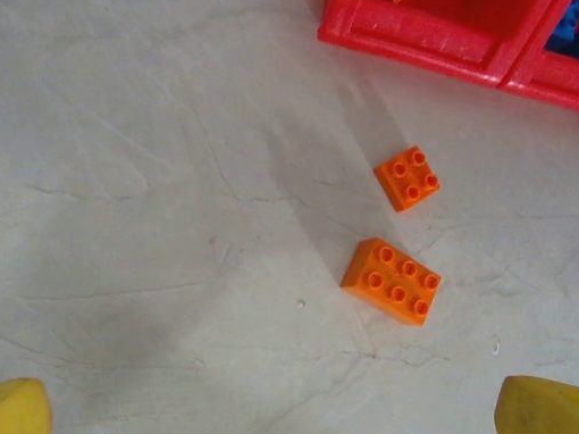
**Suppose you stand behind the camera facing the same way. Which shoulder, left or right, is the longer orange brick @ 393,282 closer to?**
Right

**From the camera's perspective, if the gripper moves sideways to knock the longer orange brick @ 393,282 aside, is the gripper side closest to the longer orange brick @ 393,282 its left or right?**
Right

